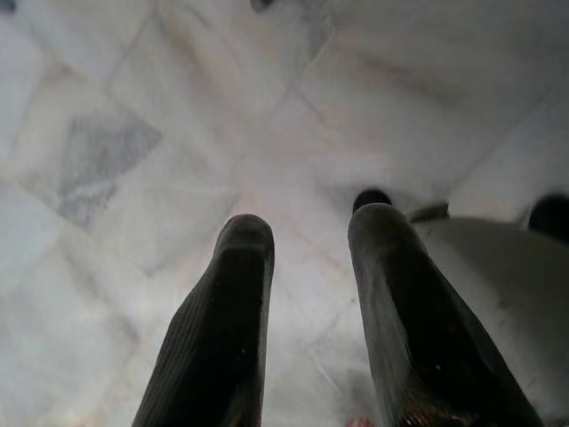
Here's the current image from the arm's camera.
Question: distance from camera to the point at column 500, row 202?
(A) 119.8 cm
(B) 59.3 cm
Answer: B

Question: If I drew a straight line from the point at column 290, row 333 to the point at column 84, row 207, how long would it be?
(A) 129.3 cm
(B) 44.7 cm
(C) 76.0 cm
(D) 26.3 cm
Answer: B

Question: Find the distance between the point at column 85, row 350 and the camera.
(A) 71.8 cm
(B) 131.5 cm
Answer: A

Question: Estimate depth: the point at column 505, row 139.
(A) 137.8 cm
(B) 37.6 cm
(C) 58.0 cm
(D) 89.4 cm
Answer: C

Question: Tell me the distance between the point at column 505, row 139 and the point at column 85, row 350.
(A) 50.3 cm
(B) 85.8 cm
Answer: B

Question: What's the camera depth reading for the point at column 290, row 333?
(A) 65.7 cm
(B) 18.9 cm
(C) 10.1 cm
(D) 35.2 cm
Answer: A

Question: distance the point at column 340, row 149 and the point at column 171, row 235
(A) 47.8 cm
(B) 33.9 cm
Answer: B

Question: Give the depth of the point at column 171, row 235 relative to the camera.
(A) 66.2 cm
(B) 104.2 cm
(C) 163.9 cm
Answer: A

